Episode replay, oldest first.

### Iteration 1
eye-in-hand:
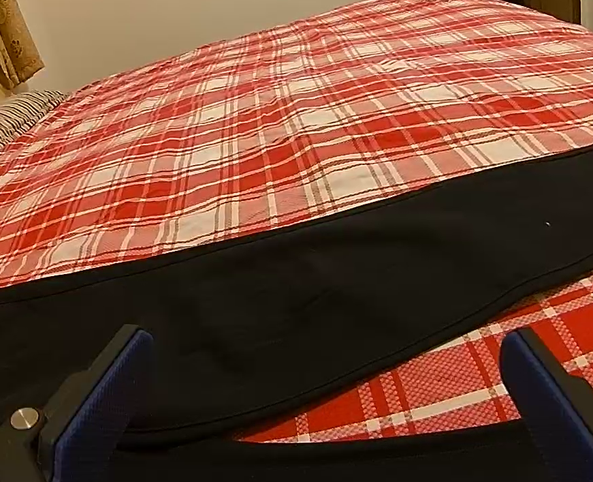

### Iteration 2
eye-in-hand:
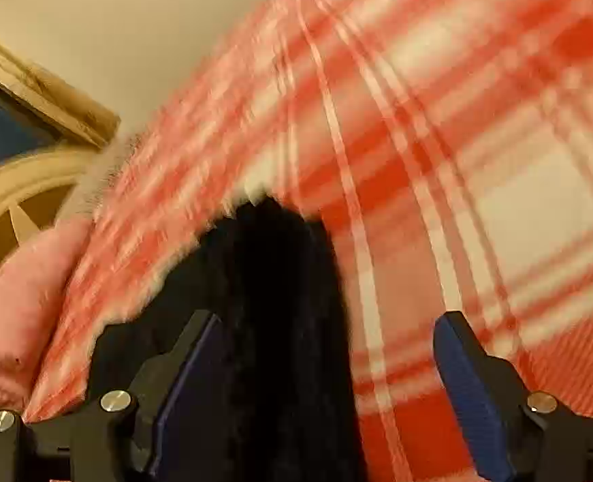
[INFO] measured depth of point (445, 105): 22 cm
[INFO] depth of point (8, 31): 163 cm
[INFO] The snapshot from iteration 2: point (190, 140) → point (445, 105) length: 60 cm
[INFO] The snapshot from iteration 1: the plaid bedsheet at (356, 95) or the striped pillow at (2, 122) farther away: the striped pillow
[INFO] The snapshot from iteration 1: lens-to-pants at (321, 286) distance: 31 cm
